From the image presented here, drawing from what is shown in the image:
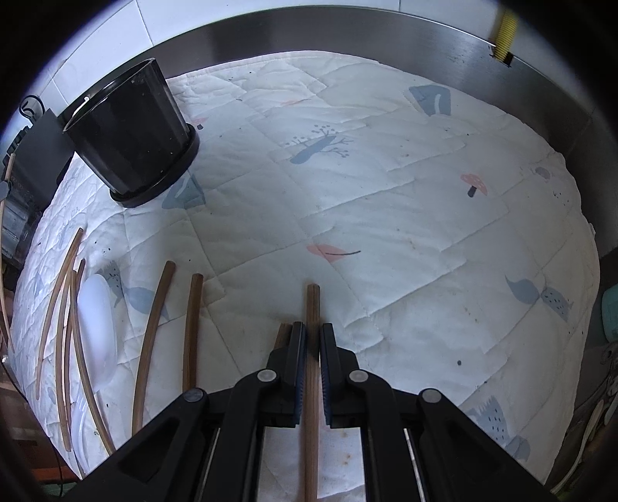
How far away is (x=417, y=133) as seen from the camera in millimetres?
182

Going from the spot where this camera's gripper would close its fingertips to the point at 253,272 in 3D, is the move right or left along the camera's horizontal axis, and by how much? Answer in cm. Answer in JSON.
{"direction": "left", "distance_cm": 3.6}

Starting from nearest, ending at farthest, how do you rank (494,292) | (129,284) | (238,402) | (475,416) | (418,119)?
1. (238,402)
2. (475,416)
3. (494,292)
4. (129,284)
5. (418,119)

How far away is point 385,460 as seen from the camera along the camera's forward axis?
0.133 ft

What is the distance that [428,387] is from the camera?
0.11m

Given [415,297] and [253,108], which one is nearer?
[415,297]

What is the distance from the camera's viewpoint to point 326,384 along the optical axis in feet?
0.26

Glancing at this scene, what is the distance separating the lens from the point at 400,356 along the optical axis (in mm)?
117

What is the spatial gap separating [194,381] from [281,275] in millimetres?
86

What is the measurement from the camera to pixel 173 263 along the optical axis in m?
0.15

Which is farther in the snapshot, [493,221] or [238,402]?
[493,221]

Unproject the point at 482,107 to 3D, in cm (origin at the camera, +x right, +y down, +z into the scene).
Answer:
(19.3, -17.8, 16.7)

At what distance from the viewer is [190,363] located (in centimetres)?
11.9

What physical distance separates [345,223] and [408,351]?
0.09 m

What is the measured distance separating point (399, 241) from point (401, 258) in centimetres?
1.2

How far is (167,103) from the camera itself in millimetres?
139

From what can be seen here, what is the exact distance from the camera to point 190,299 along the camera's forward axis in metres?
0.13

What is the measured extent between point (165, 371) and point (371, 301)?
0.14 m

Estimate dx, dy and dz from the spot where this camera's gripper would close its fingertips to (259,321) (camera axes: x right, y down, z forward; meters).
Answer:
(-0.031, -0.005, 0.002)

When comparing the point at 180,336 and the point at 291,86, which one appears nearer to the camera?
the point at 180,336

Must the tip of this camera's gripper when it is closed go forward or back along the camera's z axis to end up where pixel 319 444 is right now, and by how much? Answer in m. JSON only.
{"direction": "back", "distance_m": 0.029}

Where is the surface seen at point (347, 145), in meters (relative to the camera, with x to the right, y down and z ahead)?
(0.031, -0.103, 0.181)

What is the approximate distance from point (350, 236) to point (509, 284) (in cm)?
12.3

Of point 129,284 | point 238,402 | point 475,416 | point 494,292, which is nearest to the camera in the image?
point 238,402

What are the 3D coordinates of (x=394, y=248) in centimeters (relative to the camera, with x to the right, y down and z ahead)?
(5.3, -1.1, 14.3)

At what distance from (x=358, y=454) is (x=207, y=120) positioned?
33.3 centimetres

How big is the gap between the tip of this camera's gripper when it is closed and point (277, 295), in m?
0.03
